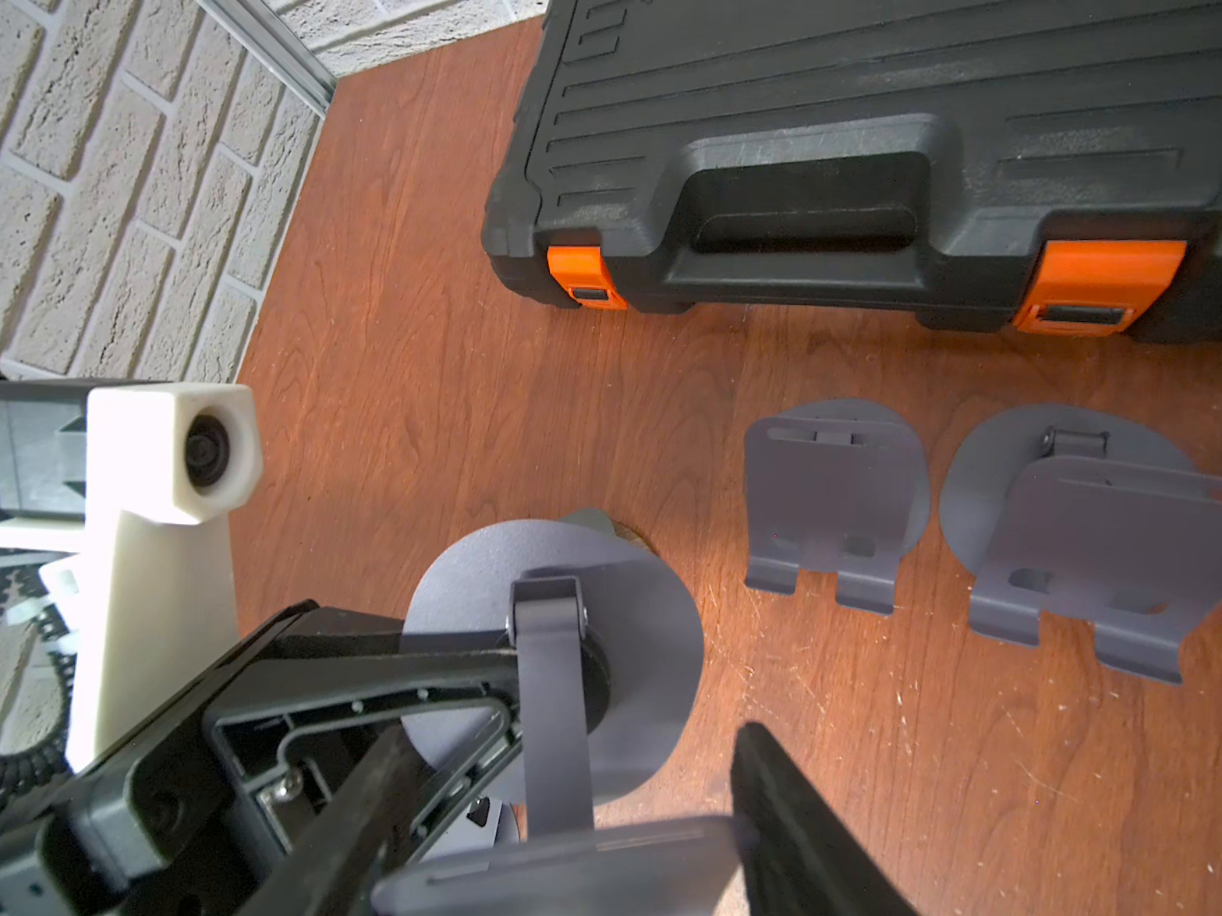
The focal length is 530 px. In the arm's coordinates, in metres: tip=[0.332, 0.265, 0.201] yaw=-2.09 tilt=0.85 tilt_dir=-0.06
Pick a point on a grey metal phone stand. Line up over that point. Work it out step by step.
Grey metal phone stand: pixel (1089, 528)
Spot straight below the gripper: (672, 711)
Error right in the image ≈ 0.116 m
Error up in the image ≈ 0.050 m
Image right, in the arm's axes = (cos(yaw), sin(yaw)) = (cos(-2.09), sin(-2.09)) = (-0.496, -0.868)
Image up, in the arm's axes = (-sin(yaw), cos(yaw)) = (0.868, -0.496)
Move = error right * image right + error up * image up = 0.116 * (-0.496, -0.868) + 0.050 * (0.868, -0.496) = (-0.014, -0.125) m
Goal = tip + move = (0.332, 0.265) + (-0.014, -0.125) = (0.318, 0.140) m
Length of the move = sqrt((-0.014)^2 + (-0.125)^2) = 0.126 m
Already lined up (within 0.02 m)? 0.126 >= 0.02, so no
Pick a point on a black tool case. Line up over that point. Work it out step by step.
Black tool case: pixel (865, 153)
Spot straight below the gripper: (672, 711)
Error right in the image ≈ 0.071 m
Error up in the image ≈ 0.196 m
Image right, in the arm's axes = (cos(yaw), sin(yaw)) = (cos(-2.09), sin(-2.09)) = (-0.496, -0.868)
Image up, in the arm's axes = (-sin(yaw), cos(yaw)) = (0.868, -0.496)
Move = error right * image right + error up * image up = 0.071 * (-0.496, -0.868) + 0.196 * (0.868, -0.496) = (0.135, -0.159) m
Goal = tip + move = (0.332, 0.265) + (0.135, -0.159) = (0.467, 0.106) m
Length of the move = sqrt(0.135^2 + (-0.159)^2) = 0.209 m
Already lined up (within 0.02 m)? 0.209 >= 0.02, so no
